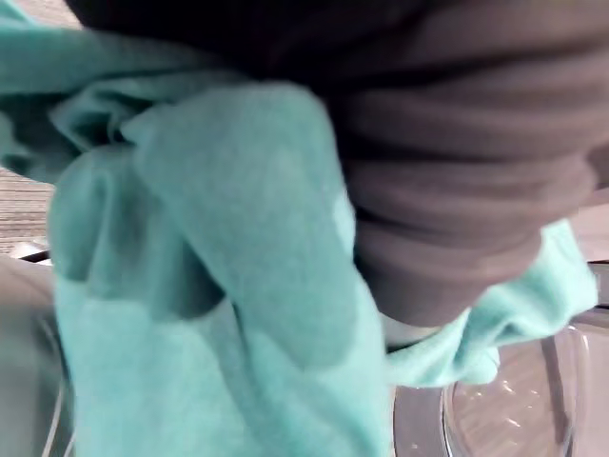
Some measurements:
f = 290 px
<question>What distance is point <320, 295> from the camera at?</question>
<answer>It's about 6.0 centimetres away.</answer>
<question>Please verify whether the lens is less than 3 centimetres from point <281, 437>.</question>
<answer>No</answer>
<question>What's the z-distance of point <156, 397> from the camera?</question>
<answer>Somewhere near 6.7 centimetres.</answer>
<question>Depth estimate for point <93, 344>, please.</question>
<answer>Roughly 6.8 centimetres from the viewpoint.</answer>
<question>Please tell me the depth of point <265, 367> as seen from the camera.</question>
<answer>It's roughly 6.5 centimetres from the lens.</answer>
<question>What's the depth of point <528, 214> in this frame?</question>
<answer>Looks like 6.4 centimetres.</answer>
<question>What's the as-the-crow-flies distance from point <265, 367> to point <320, 295>?</question>
<answer>The distance is about 2.2 centimetres.</answer>
